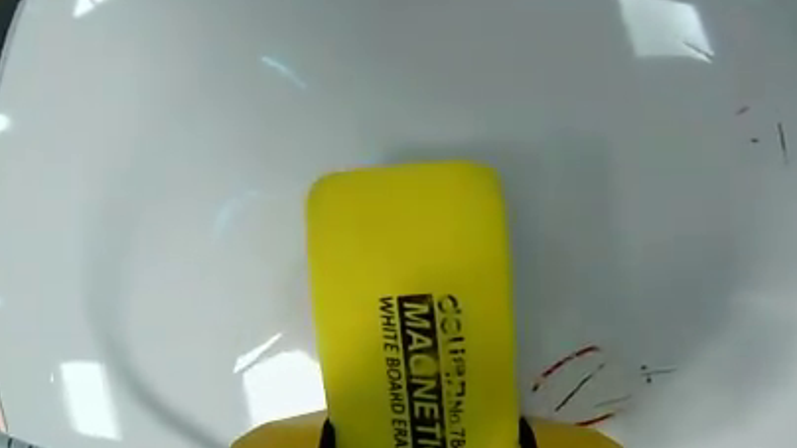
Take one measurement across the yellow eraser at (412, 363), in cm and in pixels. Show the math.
Actual size ~ 4.5 cm
Edges: (322, 369), (513, 357)
Size in pixels = sqrt((513 - 322)**2 + (369 - 357)**2) = 191 px
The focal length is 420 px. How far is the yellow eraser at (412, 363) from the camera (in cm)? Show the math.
Depth = focal length * actual size / size in pixels = 420 * 4.5 / 191 = 9.9 cm
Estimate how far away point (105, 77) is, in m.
0.145
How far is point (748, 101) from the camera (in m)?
0.120
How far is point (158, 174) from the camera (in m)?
0.137
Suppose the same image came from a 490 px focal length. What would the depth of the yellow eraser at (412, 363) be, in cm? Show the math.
Depth = focal length * actual size / size in pixels = 490 * 4.5 / 191 = 11.5 cm
